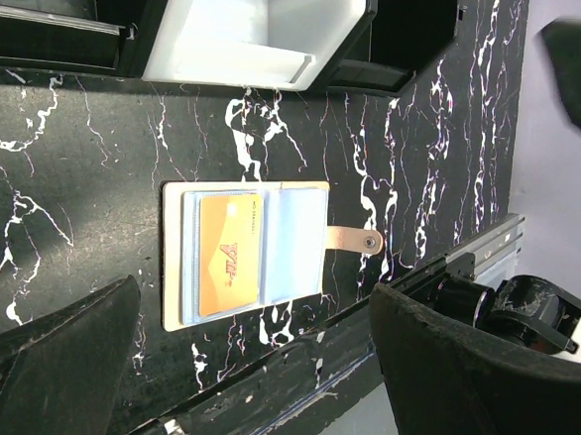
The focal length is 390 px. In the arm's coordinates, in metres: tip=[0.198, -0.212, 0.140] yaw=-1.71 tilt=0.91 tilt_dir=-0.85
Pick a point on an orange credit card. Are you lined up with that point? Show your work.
Orange credit card: pixel (229, 216)
Spot straight below the gripper: (125, 233)
Gap right in the picture: about 0.071 m
Gap up in the picture: about 0.005 m
Picture right, in the arm's axes = (cos(yaw), sin(yaw)) = (cos(-1.71), sin(-1.71)) = (-0.139, -0.990)
Picture up, in the arm's axes = (-sin(yaw), cos(yaw)) = (0.990, -0.139)
Move = gap right * picture right + gap up * picture up = 0.071 * (-0.139, -0.990) + 0.005 * (0.990, -0.139) = (-0.005, -0.071) m
Goal = tip + move = (0.198, -0.212) + (-0.005, -0.071) = (0.193, -0.283) m
Distance to move = sqrt((-0.005)^2 + (-0.071)^2) = 0.071 m
Lined up (within 0.02 m)? 0.071 >= 0.02, so no
